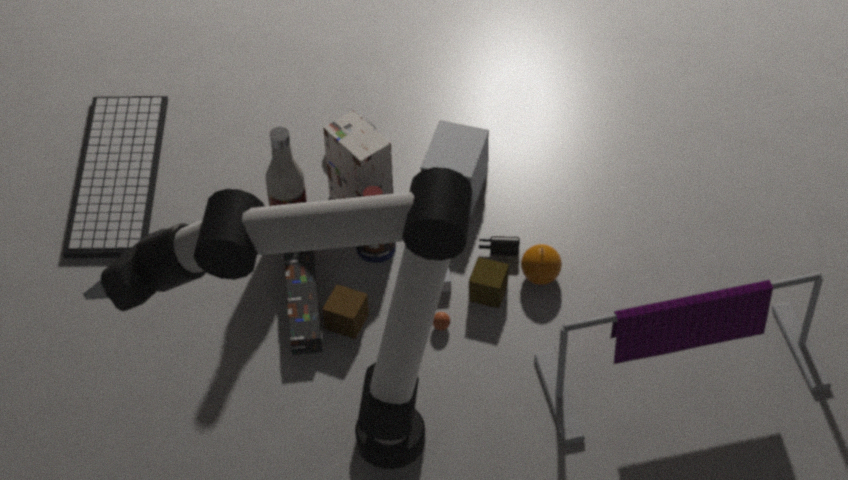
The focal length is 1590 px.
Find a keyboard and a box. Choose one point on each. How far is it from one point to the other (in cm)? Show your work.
Keyboard: at (116, 176), depth ≈ 263.6 cm
Box: at (356, 158), depth ≈ 245.4 cm
Offset in the image plane ≈ 40.6 cm
Depth offset = 263.6 - 245.4 = 18.2 cm
Total distance = √(offset in the image plane² + depth offset²) = √(40.6² + 18.2²) = 44.5 cm
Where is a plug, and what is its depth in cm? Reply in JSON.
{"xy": [502, 245], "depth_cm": 250.5}
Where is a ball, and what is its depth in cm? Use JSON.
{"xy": [441, 321], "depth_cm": 241.3}
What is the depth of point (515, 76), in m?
2.79
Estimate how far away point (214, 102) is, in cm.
276.6
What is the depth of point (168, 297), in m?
2.48
